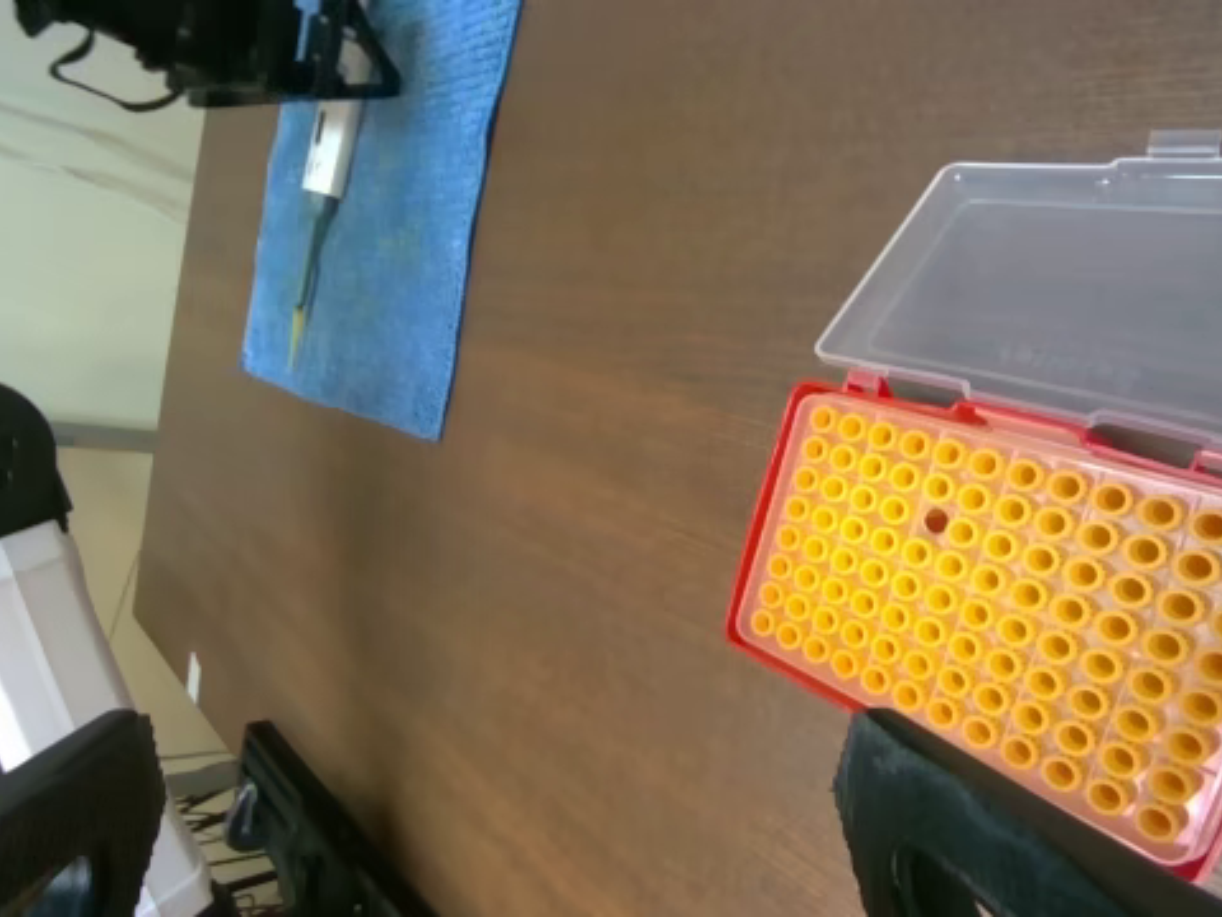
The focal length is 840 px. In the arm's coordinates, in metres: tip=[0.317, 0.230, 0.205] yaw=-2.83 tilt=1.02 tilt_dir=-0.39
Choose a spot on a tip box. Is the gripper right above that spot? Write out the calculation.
Tip box: pixel (1037, 640)
Spot straight below the gripper: (1021, 645)
Error right in the picture ≈ 0.003 m
Error up in the picture ≈ 0.001 m
Picture right, in the arm's axes = (cos(yaw), sin(yaw)) = (cos(-2.83), sin(-2.83)) = (-0.952, -0.307)
Picture up, in the arm's axes = (-sin(yaw), cos(yaw)) = (0.307, -0.952)
Move = error right · picture right + error up · picture up = 0.003 · (-0.952, -0.307) + 0.001 · (0.307, -0.952) = (-0.003, -0.002) m
Target = tip + move = (0.317, 0.230) + (-0.003, -0.002) = (0.314, 0.228) m
Length of the move = √((-0.003)² + (-0.002)²) = 0.004 m
Lined up (within 0.02 m)? 0.004 < 0.02, so yes
